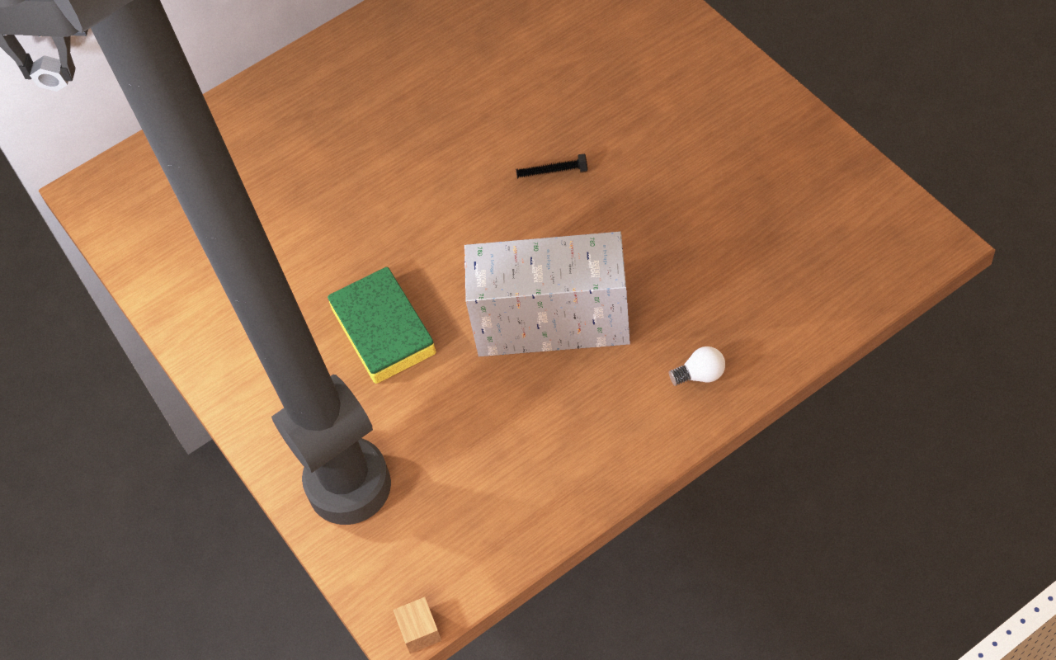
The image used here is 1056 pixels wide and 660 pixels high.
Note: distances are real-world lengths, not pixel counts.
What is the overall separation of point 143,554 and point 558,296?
981mm

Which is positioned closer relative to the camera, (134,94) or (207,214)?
(134,94)

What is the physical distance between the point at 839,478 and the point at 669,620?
0.319m

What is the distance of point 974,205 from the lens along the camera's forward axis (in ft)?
7.687

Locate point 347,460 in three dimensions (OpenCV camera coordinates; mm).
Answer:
(-165, 119, 1378)

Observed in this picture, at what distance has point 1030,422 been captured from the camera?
7.009 feet

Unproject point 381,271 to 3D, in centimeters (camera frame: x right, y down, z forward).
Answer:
(-15.2, -6.0, 156.7)

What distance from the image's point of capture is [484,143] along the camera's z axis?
167.8cm

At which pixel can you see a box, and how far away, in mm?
[547, 294], 1439 mm

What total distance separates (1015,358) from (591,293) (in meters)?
0.997

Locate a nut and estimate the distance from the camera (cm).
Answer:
[48,73], 150.6 cm

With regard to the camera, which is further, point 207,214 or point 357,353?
point 357,353

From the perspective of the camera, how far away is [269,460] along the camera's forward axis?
1489mm

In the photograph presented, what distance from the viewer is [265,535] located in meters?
2.152

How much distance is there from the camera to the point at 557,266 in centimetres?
145.4

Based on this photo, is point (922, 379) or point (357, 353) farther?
point (922, 379)

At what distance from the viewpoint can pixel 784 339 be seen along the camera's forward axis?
59.39 inches

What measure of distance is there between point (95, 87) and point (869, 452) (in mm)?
1158

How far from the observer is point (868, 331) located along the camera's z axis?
150.5cm
